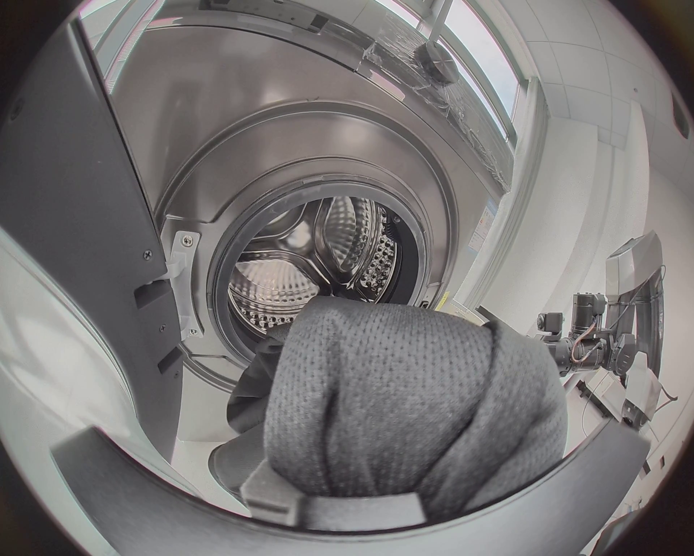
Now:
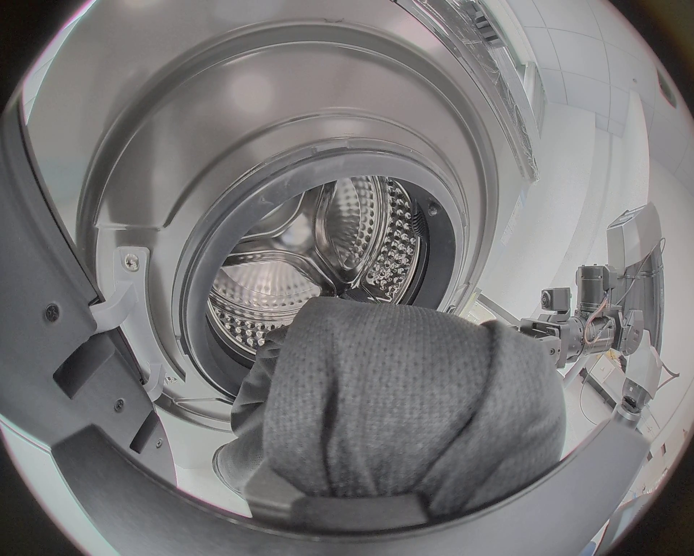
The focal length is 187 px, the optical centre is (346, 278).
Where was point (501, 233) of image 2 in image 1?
[470, 242]
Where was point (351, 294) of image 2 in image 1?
[346, 295]
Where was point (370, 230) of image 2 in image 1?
[364, 239]
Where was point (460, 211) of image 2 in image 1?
[420, 223]
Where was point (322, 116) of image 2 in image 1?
[310, 162]
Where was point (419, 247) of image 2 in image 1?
[396, 253]
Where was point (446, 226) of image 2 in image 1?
[411, 235]
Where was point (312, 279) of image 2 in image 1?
[312, 279]
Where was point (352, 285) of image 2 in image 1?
[348, 286]
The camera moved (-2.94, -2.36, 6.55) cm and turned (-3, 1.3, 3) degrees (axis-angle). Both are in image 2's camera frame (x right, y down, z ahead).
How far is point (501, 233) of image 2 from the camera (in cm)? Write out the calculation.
Same point in image 1: (470, 242)
Lens distortion: too large to triangulate
Depth ≈ 25.1 cm
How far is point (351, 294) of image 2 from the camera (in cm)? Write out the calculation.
Same point in image 1: (346, 295)
Lens distortion: small
Corrected for the turn = (346, 295) rotated by (3, -1.3, -3) degrees = (342, 285)
Disparity in x = 342 − 351 = -9 px, too small to triangulate
Depth ≈ 54.2 cm
